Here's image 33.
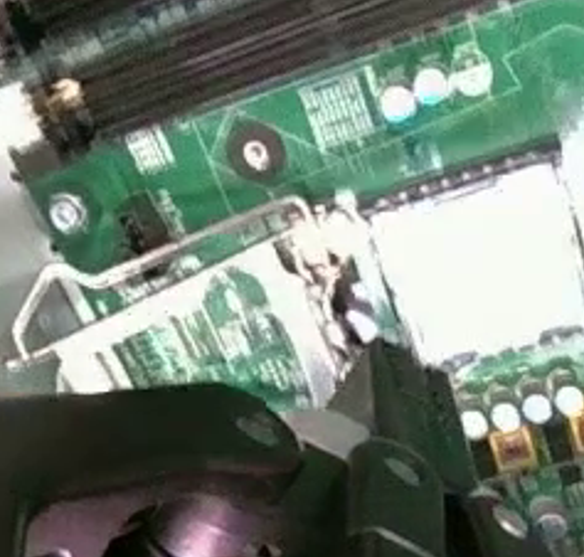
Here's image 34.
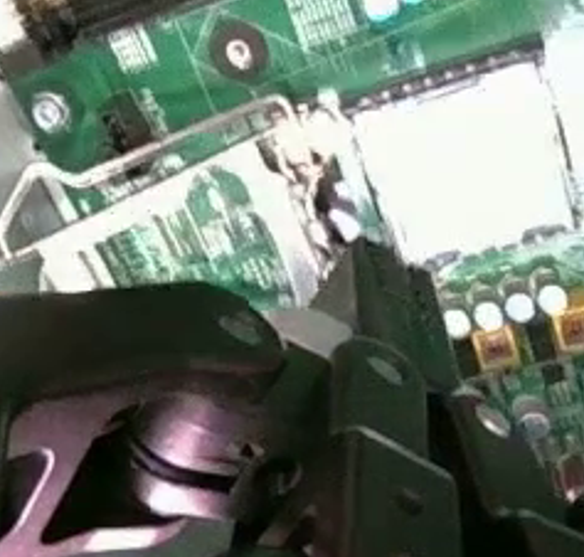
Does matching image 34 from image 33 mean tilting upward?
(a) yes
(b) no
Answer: (b)
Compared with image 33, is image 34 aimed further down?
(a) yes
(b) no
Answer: (a)
